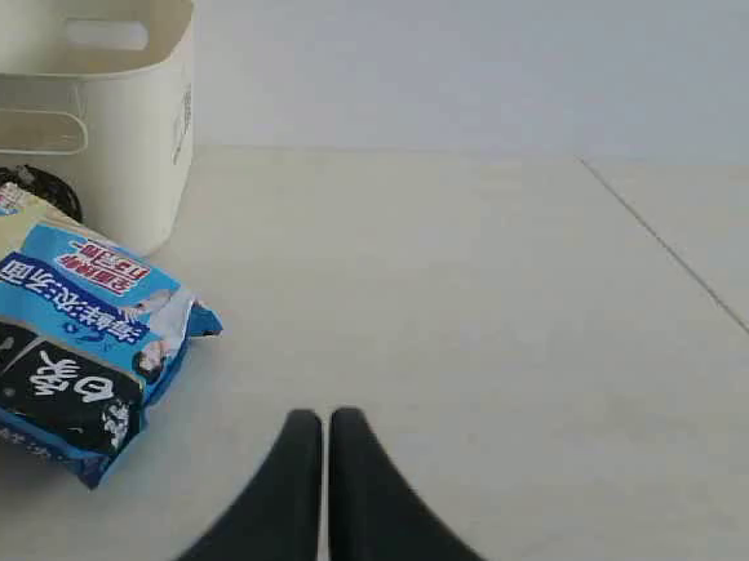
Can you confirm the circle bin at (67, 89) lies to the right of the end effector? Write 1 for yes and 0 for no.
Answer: 0
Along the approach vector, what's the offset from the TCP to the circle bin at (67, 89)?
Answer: 294 millimetres
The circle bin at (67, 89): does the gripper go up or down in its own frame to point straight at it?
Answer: up
